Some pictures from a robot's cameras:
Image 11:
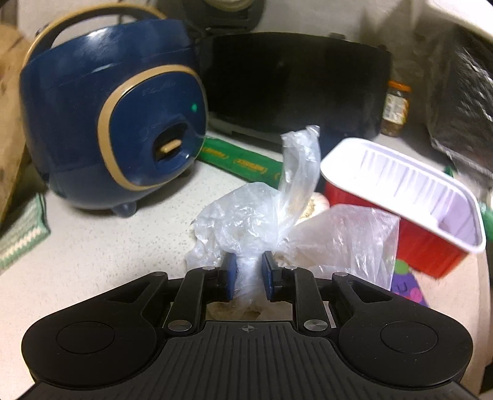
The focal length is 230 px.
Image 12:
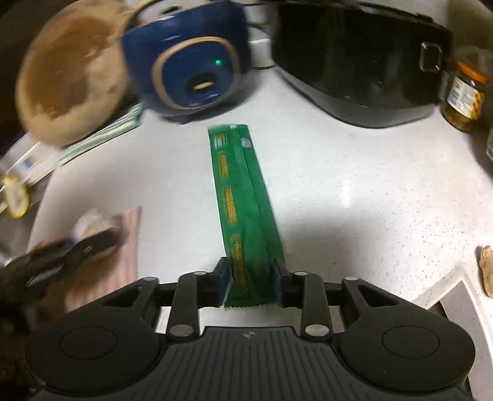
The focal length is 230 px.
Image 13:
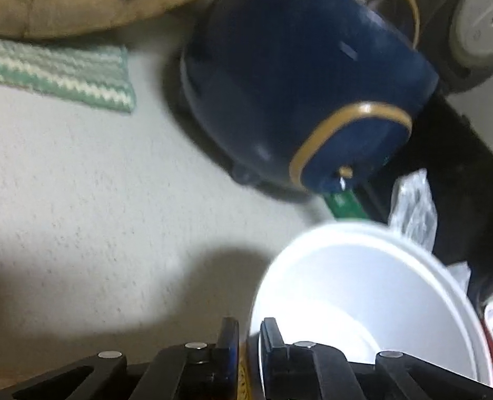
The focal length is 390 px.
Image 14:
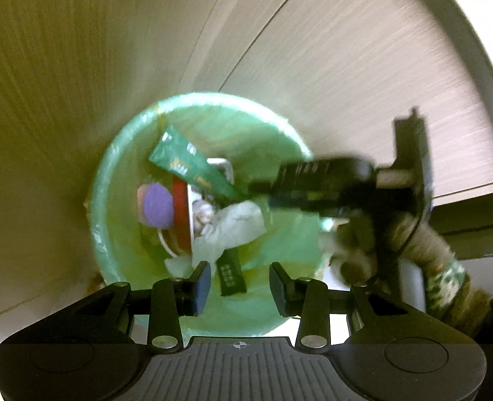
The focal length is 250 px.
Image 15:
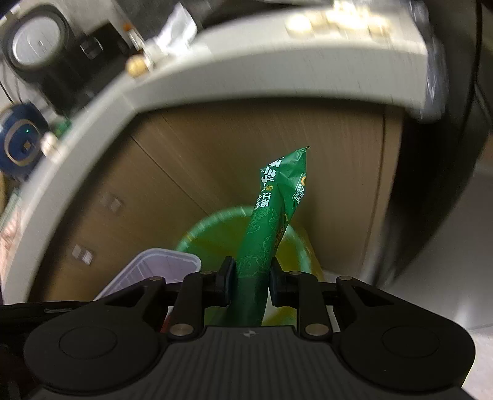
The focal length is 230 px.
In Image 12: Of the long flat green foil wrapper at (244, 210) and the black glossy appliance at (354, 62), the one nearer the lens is the long flat green foil wrapper.
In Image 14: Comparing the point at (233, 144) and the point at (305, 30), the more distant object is the point at (233, 144).
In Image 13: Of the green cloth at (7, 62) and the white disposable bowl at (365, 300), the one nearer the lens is the white disposable bowl.
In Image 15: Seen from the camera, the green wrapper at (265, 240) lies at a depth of 0.122 m.
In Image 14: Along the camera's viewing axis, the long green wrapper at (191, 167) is 0.357 m out.
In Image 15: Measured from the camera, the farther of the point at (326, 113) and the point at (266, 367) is the point at (326, 113).
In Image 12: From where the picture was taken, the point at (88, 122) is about 0.385 m away.
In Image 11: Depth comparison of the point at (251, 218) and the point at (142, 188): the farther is the point at (142, 188).
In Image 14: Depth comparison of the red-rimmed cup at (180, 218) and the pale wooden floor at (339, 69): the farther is the red-rimmed cup.
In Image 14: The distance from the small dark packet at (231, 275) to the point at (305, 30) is 0.368 m.
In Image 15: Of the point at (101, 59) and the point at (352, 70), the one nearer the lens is the point at (352, 70).
